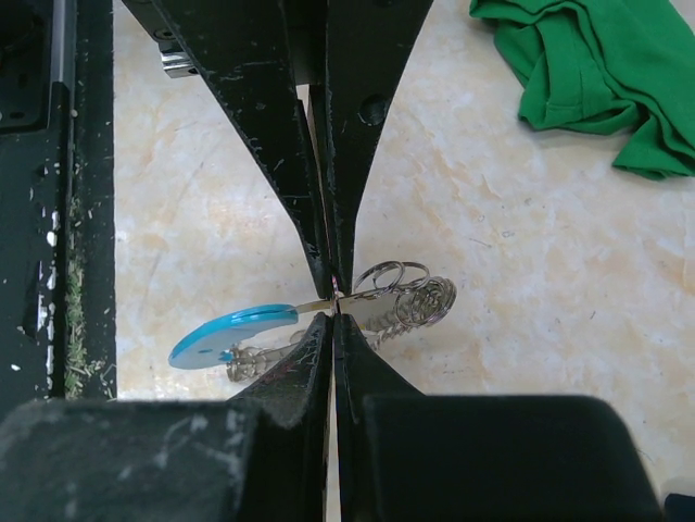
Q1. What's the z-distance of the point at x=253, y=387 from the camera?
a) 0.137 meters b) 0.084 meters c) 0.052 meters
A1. b

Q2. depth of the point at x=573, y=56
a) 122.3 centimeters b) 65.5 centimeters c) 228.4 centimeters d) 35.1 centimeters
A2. d

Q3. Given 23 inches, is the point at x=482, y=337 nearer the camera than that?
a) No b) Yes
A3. b

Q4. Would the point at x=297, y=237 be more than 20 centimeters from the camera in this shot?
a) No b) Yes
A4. b

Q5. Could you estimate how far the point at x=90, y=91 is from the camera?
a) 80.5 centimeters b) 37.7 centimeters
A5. b

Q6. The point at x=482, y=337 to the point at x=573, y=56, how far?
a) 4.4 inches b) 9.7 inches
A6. b

